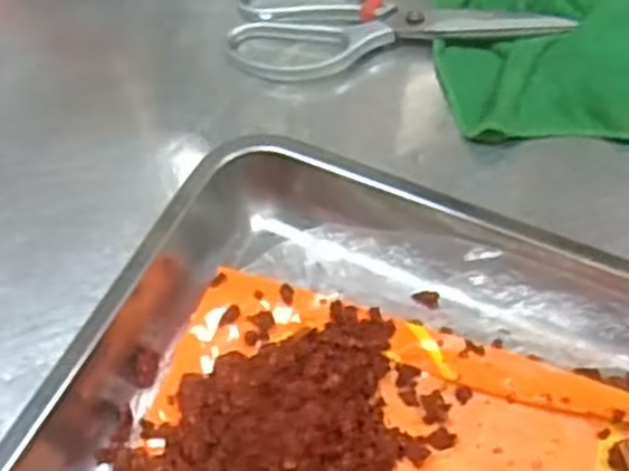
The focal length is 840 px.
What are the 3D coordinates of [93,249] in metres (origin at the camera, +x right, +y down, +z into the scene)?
(-0.130, 0.008, 0.503)

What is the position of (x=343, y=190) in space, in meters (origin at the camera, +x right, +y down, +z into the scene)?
(0.017, -0.026, 0.482)

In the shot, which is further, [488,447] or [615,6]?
[615,6]

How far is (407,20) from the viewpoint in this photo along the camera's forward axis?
1.788ft

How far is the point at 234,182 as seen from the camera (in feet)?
1.561

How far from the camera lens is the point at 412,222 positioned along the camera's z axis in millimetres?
480

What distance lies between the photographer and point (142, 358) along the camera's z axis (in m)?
0.433

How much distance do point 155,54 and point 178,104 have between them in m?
0.048

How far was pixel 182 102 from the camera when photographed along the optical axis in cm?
54.9

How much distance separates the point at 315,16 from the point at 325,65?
47mm

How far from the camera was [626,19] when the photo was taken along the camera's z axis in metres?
0.516

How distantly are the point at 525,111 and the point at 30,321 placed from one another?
1.023 ft

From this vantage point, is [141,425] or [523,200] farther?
[523,200]

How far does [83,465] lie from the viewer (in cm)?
41.3

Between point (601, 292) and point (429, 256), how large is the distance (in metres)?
0.088

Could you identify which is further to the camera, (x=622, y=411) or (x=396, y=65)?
(x=396, y=65)

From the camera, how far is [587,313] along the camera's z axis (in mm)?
412

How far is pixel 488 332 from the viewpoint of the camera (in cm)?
43.0

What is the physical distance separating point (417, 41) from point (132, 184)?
0.666 ft

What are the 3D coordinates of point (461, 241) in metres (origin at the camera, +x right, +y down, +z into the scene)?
(0.078, 0.003, 0.445)

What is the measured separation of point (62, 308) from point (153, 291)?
0.191 ft

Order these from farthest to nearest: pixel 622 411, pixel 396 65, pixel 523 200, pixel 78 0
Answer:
pixel 78 0
pixel 396 65
pixel 523 200
pixel 622 411

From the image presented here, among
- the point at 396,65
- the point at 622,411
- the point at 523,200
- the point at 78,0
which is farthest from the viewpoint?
the point at 78,0
